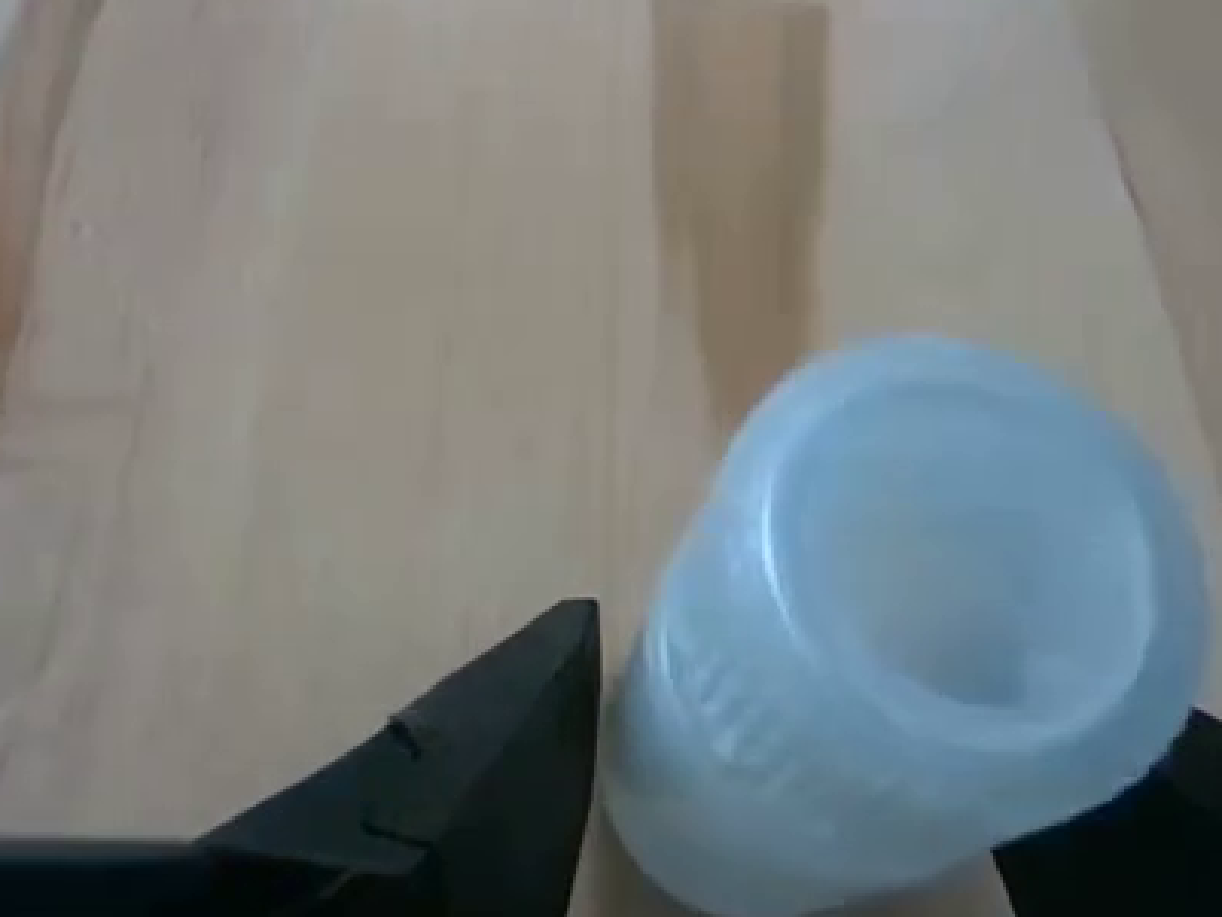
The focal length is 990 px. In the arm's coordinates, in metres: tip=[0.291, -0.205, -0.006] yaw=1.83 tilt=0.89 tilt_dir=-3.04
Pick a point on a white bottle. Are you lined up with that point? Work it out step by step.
White bottle: pixel (912, 680)
Spot straight below the gripper: (795, 652)
Error right in the image ≈ -0.005 m (measured parallel to the ground, though from here the point appears right of the landing spot)
Error up in the image ≈ -0.018 m
Image right, in the arm's axes = (cos(yaw), sin(yaw)) = (cos(1.83), sin(1.83)) = (-0.256, 0.967)
Image up, in the arm's axes = (-sin(yaw), cos(yaw)) = (-0.967, -0.256)
Move = error right * image right + error up * image up = -0.005 * (-0.256, 0.967) + (-0.018) * (-0.967, -0.256) = (0.019, 0.000) m
New position = tip + move = (0.291, -0.205) + (0.019, 0.000) = (0.310, -0.205) m
Length of the move = sqrt(0.019^2 + 0.000^2) = 0.019 m
Lined up (within 0.02 m)? 0.019 < 0.02, so yes
